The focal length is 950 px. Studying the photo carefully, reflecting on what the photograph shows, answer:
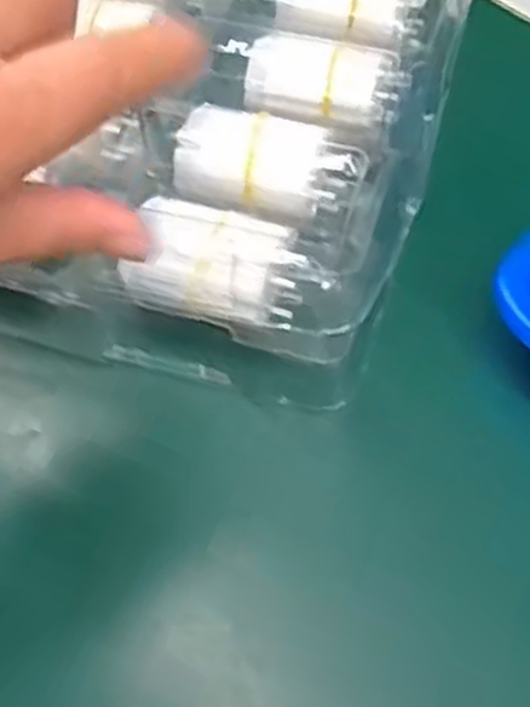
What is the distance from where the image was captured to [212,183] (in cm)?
37.8

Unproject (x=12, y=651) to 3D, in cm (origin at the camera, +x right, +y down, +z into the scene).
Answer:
(-11.8, 13.9, 45.6)

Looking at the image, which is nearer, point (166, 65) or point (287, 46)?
point (166, 65)

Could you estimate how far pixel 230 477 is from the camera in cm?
49.6

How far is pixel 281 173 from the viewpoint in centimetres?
36.0

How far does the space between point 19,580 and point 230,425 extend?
12.5cm

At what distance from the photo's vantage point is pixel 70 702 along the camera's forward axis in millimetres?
468

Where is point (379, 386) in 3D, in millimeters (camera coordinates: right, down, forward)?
(60, 17, 497)

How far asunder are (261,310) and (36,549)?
195mm

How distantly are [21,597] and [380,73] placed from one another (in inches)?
11.49

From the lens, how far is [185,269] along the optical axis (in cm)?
33.7

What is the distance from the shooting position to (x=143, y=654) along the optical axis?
0.483 metres

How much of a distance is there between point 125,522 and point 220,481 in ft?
0.171

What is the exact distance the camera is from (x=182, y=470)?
0.488 m

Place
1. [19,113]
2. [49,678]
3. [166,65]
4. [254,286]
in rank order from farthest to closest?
[49,678]
[254,286]
[166,65]
[19,113]

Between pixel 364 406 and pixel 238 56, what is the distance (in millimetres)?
198

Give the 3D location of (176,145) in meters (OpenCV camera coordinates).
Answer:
(-0.035, -0.081, 0.367)

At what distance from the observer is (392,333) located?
0.488m

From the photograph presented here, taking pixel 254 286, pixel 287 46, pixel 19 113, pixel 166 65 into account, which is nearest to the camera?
pixel 19 113

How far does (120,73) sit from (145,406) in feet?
0.913

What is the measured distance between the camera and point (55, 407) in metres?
0.456

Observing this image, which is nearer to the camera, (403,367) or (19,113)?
(19,113)
